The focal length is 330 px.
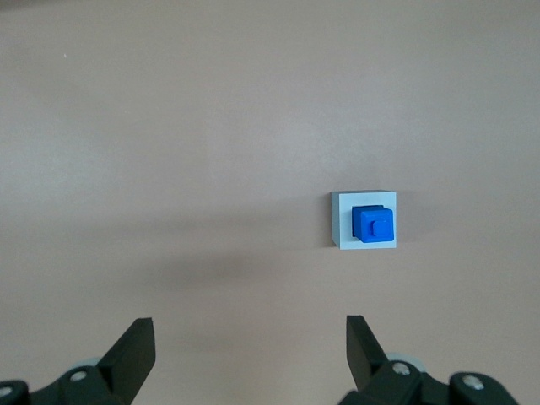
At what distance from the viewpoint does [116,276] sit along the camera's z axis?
616 mm

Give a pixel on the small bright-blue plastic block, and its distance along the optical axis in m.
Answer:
(372,225), 0.457 m

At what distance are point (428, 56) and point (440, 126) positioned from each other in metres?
0.124

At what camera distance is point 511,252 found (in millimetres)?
599

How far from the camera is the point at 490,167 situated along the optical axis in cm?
58.6

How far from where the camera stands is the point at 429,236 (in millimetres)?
599

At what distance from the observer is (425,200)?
59.3 cm

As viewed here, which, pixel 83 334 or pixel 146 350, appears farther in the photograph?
pixel 83 334

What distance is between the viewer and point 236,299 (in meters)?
0.616

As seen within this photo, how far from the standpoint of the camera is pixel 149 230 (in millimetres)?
607

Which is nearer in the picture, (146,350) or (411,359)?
(146,350)

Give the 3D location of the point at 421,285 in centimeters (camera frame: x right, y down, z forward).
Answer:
(27.7, 15.5, 60.7)

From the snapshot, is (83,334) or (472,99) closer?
(472,99)

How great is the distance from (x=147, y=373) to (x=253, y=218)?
47.0 cm

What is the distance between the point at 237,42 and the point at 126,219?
1.252ft

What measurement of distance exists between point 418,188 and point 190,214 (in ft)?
1.382

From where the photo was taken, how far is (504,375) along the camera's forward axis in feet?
2.035

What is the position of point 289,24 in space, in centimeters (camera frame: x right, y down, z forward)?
(2.8, -31.6, 57.0)
